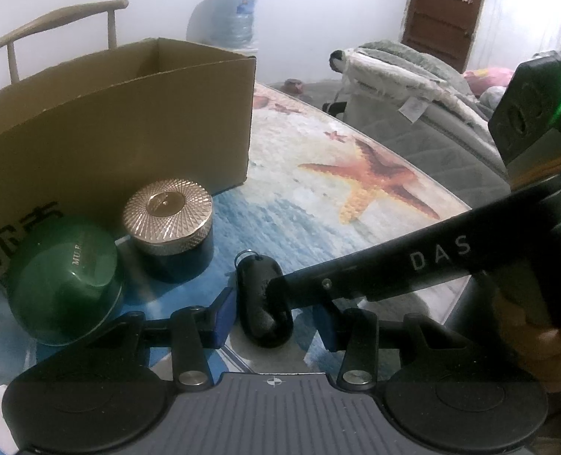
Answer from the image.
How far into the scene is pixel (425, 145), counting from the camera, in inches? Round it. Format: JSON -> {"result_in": 22}
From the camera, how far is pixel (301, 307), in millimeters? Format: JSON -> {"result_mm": 129}
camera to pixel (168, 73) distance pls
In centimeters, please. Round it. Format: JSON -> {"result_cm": 14}
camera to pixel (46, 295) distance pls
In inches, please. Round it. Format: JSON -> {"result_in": 4}
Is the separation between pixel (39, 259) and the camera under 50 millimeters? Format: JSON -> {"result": false}
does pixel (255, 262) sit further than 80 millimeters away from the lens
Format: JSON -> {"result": true}
